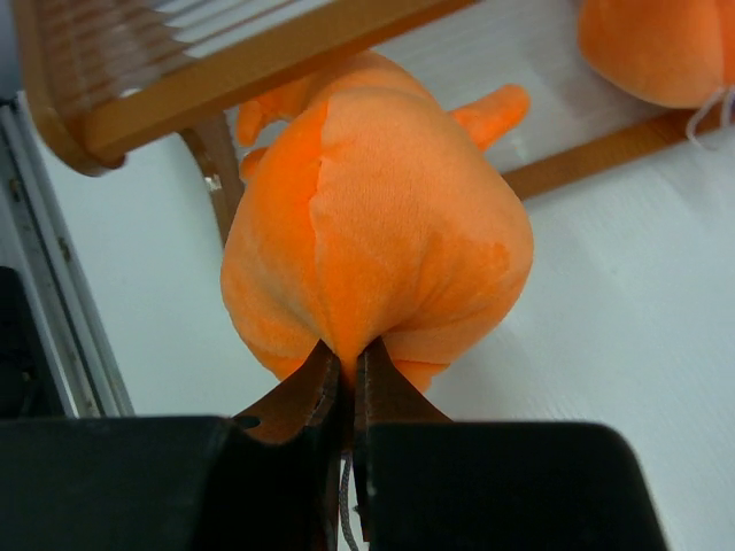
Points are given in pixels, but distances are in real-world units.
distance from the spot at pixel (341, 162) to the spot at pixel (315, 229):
2.1cm
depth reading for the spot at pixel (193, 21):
18.0cm
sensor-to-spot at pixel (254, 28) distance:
17.2cm
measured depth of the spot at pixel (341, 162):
12.2cm
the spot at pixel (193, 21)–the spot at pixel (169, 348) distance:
22.6cm
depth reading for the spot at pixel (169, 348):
32.8cm
